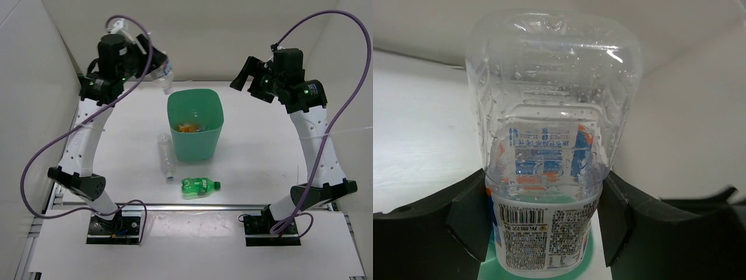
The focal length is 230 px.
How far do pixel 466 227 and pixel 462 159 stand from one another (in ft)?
1.648

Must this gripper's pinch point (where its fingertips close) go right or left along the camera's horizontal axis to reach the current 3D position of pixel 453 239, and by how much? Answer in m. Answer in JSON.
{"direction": "left", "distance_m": 0.031}

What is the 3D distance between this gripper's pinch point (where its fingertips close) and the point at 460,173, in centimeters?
45.6

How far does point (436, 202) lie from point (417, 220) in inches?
0.90

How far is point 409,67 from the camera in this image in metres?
0.542

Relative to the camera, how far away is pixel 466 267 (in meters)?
0.093

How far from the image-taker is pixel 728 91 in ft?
2.191

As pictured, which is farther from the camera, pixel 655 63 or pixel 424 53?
pixel 655 63

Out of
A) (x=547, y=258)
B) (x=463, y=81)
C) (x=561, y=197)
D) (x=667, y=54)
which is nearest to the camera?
(x=561, y=197)

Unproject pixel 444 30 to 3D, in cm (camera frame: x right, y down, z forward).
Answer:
(-24.4, -24.6, 49.7)

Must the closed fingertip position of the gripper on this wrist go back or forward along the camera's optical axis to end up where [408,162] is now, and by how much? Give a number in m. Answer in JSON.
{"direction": "forward", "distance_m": 0.335}

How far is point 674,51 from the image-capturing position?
0.743 metres

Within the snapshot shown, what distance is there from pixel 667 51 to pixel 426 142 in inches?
29.61

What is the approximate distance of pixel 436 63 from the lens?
0.586 meters

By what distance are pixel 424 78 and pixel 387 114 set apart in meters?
0.128

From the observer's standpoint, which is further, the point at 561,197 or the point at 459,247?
the point at 561,197

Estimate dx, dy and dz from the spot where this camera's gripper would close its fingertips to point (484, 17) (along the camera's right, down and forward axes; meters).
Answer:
(-0.144, -0.280, 0.332)

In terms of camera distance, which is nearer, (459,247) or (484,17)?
(459,247)

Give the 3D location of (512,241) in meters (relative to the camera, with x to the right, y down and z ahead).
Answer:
(-0.024, 0.056, 0.129)

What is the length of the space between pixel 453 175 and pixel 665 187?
27.37 inches

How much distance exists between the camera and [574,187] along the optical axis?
4.67 inches

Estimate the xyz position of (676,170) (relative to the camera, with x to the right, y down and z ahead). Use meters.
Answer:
(0.417, 0.098, 0.782)

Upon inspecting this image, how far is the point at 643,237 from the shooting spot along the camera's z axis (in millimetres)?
63

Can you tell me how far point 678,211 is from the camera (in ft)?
0.230

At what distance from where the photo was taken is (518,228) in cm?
12.2

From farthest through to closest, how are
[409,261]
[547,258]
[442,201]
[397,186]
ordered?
[397,186] → [547,258] → [442,201] → [409,261]

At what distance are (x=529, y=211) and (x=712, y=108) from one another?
0.784 m
